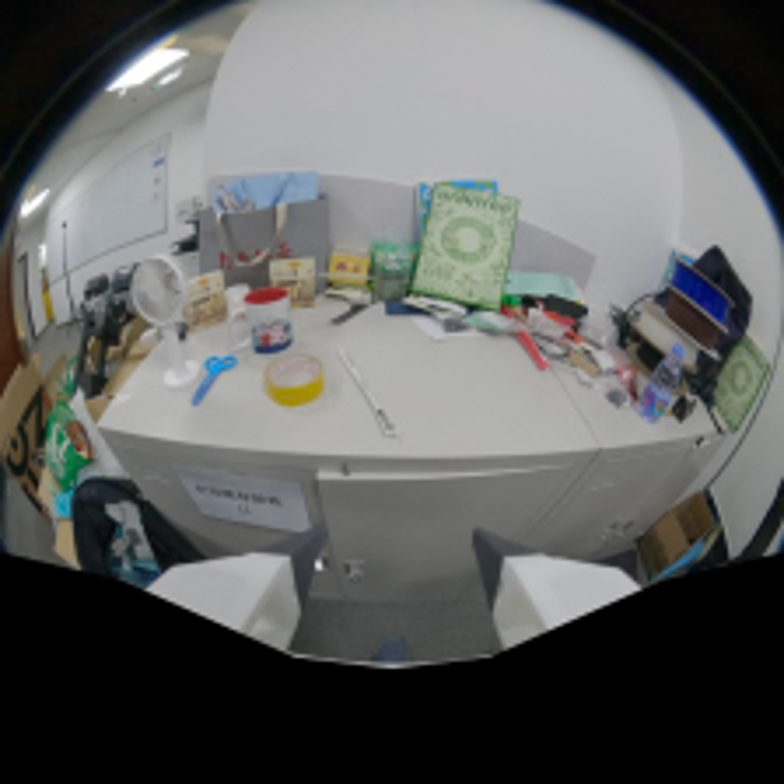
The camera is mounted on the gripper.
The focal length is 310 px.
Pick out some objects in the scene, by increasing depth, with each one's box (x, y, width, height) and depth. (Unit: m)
1. white desk fan: [130, 256, 70, 132], 0.316 m
2. yellow tape roll: [266, 354, 60, 52], 0.447 m
3. blue scissors: [192, 357, 46, 49], 0.448 m
4. red and white mug: [245, 287, 49, 67], 0.451 m
5. cardboard box: [182, 270, 46, 62], 0.536 m
6. gray paper bag: [200, 196, 132, 98], 0.566 m
7. cardboard box: [270, 256, 45, 52], 0.593 m
8. yellow box: [329, 248, 42, 39], 0.675 m

